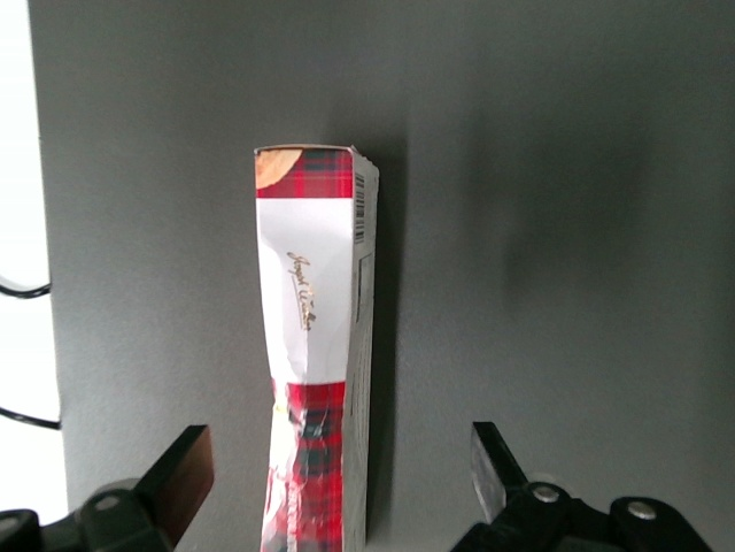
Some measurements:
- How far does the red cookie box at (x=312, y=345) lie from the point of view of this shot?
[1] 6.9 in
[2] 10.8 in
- 1
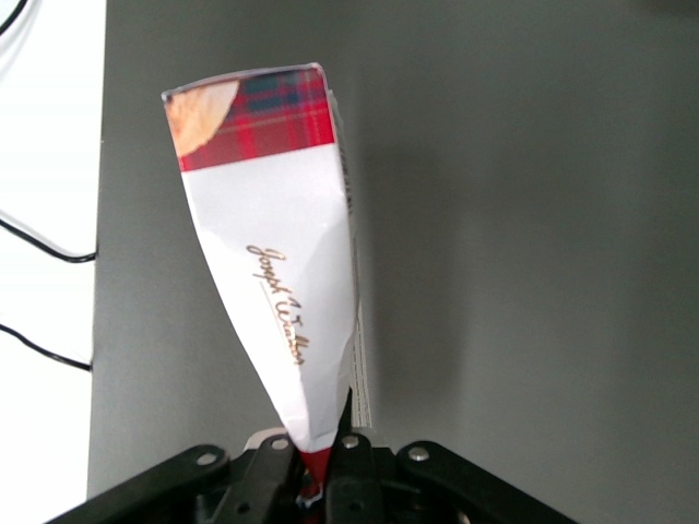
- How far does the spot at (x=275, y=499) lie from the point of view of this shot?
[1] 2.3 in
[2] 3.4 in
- 2
